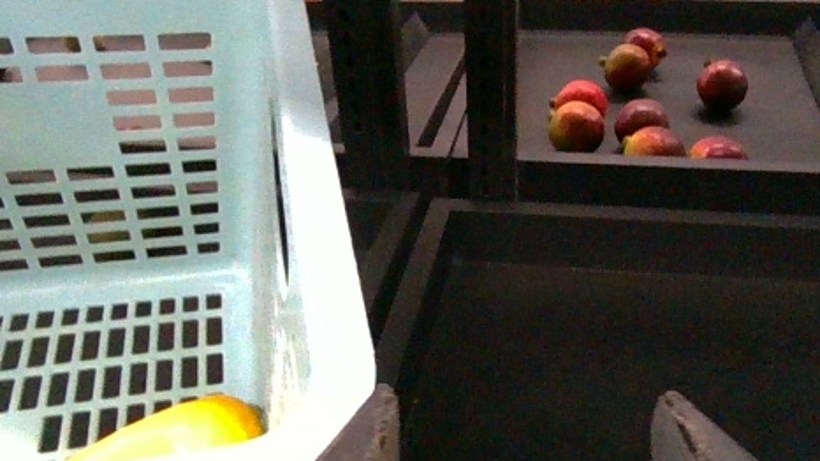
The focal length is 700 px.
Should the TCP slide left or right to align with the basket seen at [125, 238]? Left, that's it.
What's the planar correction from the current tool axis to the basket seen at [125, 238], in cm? Go 21.8 centimetres to the left and 13.5 centimetres down.
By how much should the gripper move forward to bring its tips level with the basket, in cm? Something like 30.0 centimetres.
